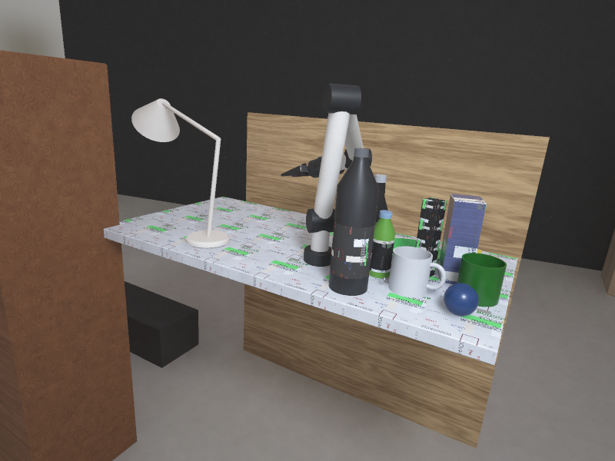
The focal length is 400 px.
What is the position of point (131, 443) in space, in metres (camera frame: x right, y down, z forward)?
(-0.644, 0.779, 1.478)

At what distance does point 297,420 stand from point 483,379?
74.4 cm

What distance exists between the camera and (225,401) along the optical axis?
1.734 m

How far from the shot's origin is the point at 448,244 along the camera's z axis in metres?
0.949

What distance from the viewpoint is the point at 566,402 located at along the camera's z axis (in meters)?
1.865

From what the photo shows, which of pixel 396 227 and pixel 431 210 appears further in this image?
pixel 396 227

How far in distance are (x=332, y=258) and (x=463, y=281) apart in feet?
0.952

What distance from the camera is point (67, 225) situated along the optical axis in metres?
1.108

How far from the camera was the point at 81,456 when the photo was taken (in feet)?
4.262

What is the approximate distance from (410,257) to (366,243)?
15.5 centimetres

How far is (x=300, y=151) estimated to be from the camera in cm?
165.7

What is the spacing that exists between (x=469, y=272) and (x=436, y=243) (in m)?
0.133

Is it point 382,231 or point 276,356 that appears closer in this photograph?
point 382,231

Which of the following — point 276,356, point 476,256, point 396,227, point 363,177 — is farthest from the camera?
point 276,356

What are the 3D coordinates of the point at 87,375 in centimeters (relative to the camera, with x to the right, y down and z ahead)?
(-68.4, 45.0, 125.9)

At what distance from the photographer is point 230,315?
242.5cm

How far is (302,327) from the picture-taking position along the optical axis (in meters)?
1.866

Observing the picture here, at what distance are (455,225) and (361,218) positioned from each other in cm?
25.3

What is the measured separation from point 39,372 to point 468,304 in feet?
3.727

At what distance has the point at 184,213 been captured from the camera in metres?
1.411

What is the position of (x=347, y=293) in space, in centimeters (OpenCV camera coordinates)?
(8.8, 13.6, 87.9)

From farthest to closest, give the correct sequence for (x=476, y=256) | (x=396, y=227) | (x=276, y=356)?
(x=276, y=356)
(x=396, y=227)
(x=476, y=256)

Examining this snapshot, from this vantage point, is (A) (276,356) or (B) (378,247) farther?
(A) (276,356)
